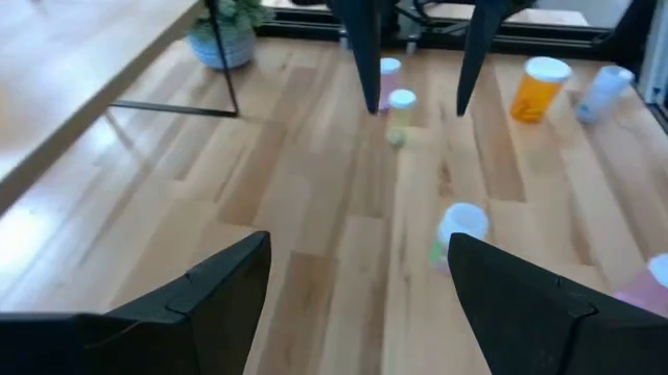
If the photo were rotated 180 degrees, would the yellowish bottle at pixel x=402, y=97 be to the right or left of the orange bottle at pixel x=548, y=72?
right
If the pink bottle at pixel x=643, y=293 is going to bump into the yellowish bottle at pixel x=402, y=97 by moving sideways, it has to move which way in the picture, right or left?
left
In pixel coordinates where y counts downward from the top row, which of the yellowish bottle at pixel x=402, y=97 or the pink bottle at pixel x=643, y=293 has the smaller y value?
the yellowish bottle
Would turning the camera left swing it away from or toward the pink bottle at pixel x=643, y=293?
away from
